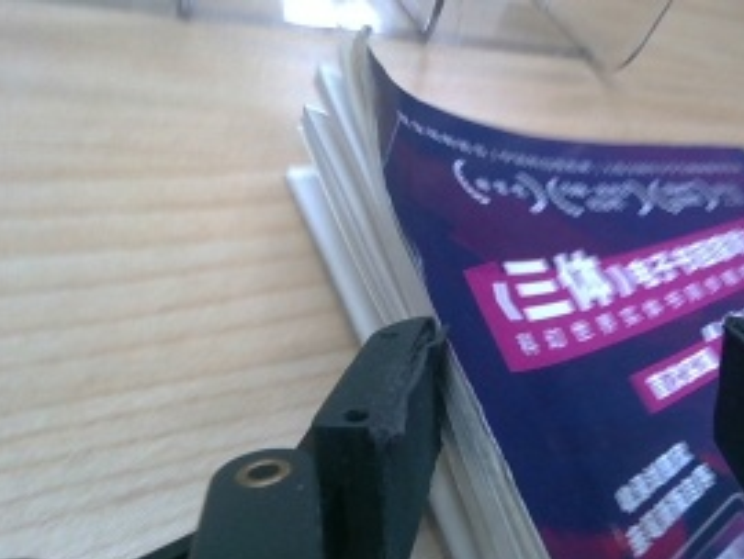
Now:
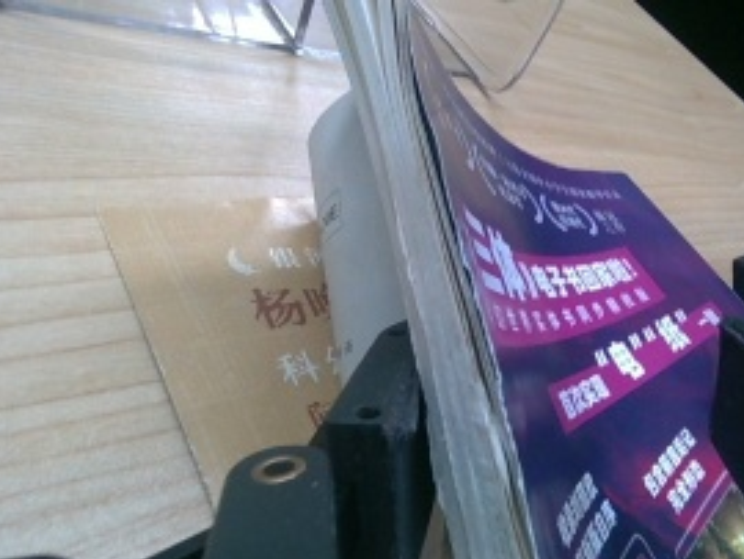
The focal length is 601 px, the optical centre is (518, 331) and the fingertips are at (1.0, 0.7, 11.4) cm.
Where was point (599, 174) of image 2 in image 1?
[717, 149]
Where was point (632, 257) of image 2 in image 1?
out of view
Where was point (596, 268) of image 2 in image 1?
[712, 244]
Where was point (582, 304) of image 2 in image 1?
[693, 282]
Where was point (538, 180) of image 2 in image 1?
[650, 167]
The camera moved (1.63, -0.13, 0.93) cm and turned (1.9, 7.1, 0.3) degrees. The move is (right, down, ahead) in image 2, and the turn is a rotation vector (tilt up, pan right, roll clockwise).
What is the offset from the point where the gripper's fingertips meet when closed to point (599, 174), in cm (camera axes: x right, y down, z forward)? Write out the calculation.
Match in image 1: (717, 149)
Lens distortion: small
Corrected for the turn = (717, 149) rotated by (-1.9, -7.1, -0.3) degrees = (635, 175)
Disparity in x = 635 - 599 = 36 px
Pixels from centre = 635 - 518 = 117 px
Depth = (focal length * move right - pixels from centre * move ahead) / disparity = (601 * 1.63 - 117 * 0.93) / 36 = (979.63 - 108.81) / 36 = 870.82 / 36 = 24.2 cm
Right of the camera = (x - centre x) * depth / focal length = (599 - 518) * 24.2 / 601 = 3.3 cm
Down from the camera = (y - centre y) * depth / focal length = (174 - 331) * 24.2 / 601 = -6.3 cm
Offset = (right, down, depth) - fingertips = (3.3, -6.3, 24.2) - (1.0, 0.7, 11.4) = (2.3, -7.0, 12.8) cm
If I closed now, would that point be between the fingertips? no
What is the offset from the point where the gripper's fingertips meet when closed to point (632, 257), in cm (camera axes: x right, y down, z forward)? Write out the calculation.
Match in image 1: out of view, so can't triangulate
Depth by eye: about 20.4 cm
Right of the camera = (x - centre x) * depth / focal length = (632 - 518) * 20.4 / 601 = 3.9 cm
Down from the camera = (y - centre y) * depth / focal length = (257 - 331) * 20.4 / 601 = -2.5 cm
Offset = (right, down, depth) - fingertips = (3.9, -2.5, 20.4) - (1.0, 0.7, 11.4) = (2.9, -3.2, 9.0) cm
If I closed now, would that point be between the fingertips? no
